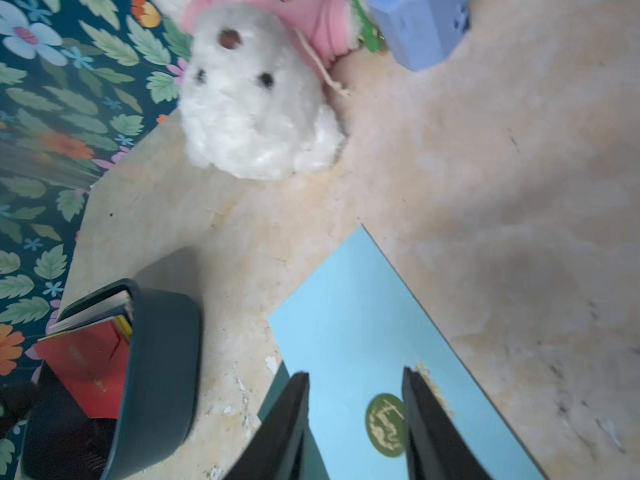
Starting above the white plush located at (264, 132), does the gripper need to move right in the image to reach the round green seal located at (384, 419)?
yes
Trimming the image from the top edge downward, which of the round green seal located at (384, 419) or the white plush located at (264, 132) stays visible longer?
the round green seal
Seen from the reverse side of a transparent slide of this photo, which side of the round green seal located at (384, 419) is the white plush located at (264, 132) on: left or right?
right
